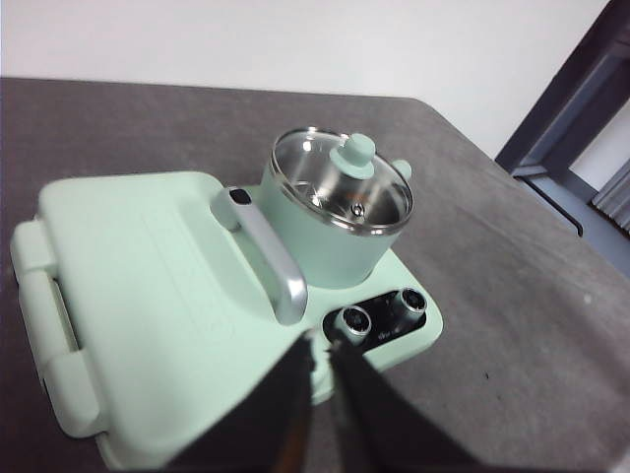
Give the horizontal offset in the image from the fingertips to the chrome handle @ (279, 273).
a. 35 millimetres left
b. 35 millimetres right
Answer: a
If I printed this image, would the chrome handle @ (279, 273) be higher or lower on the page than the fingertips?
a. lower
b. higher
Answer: b
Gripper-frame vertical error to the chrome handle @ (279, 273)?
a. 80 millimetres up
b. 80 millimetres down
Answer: b
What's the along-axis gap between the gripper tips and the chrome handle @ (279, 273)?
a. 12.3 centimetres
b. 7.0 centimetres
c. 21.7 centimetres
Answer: c
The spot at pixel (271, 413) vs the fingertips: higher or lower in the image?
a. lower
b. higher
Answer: a
